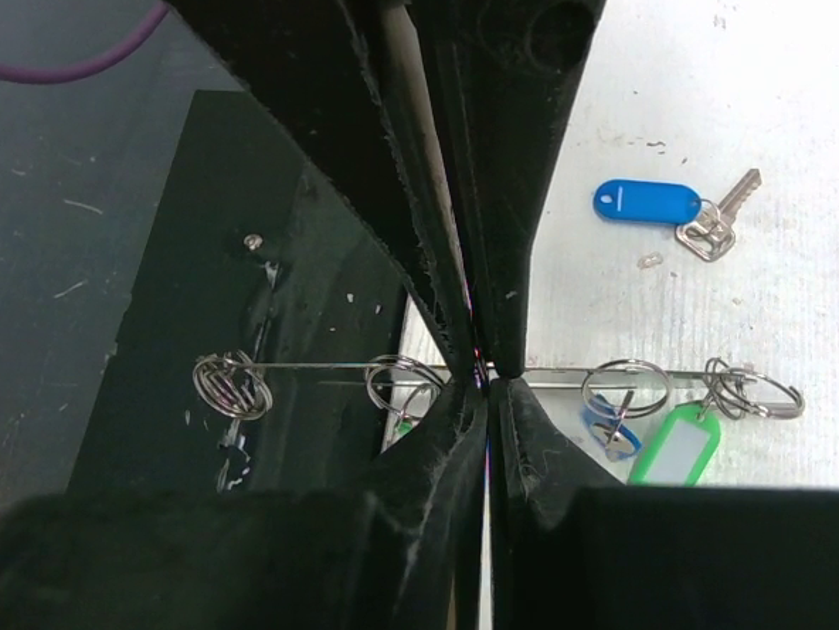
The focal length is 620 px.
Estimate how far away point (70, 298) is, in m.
0.30
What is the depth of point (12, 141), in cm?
33.3
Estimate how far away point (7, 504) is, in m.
0.27
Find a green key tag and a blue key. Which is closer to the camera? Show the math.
Green key tag: at (672, 461), depth ≈ 25.3 cm
Blue key: at (629, 202), depth ≈ 28.8 cm
Depths: 25.3 < 28.8
Closer to the camera: green key tag
